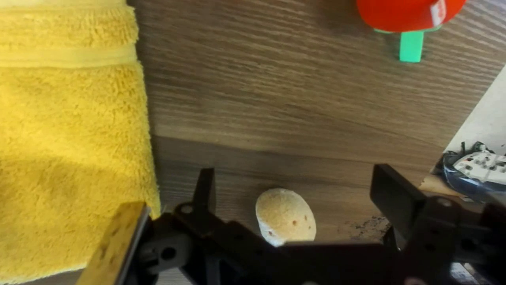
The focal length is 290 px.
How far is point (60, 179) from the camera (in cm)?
16.4
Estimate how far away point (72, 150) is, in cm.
15.9
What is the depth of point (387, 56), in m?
0.176
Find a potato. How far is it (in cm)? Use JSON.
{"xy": [286, 215], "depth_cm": 20.6}
